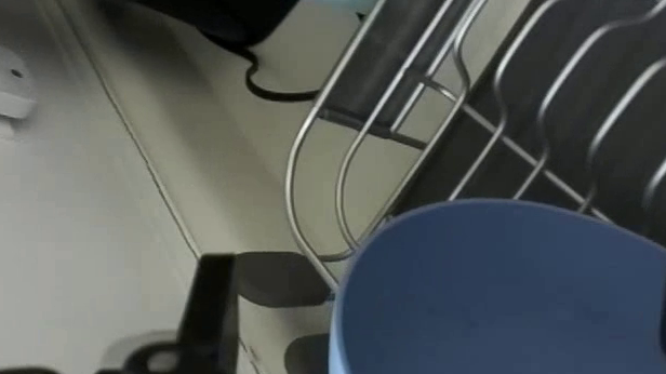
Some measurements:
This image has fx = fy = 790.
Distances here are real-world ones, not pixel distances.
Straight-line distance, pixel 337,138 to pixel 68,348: 20.7 cm.
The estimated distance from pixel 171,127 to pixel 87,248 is 14.2 cm.
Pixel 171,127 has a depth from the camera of 56.8 cm.
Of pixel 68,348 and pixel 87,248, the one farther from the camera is pixel 87,248.
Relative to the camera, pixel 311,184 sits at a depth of 51.0 cm.
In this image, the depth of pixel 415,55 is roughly 41.3 cm.
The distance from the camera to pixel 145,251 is 48.2 cm.
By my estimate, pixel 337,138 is 50.0 cm from the camera.
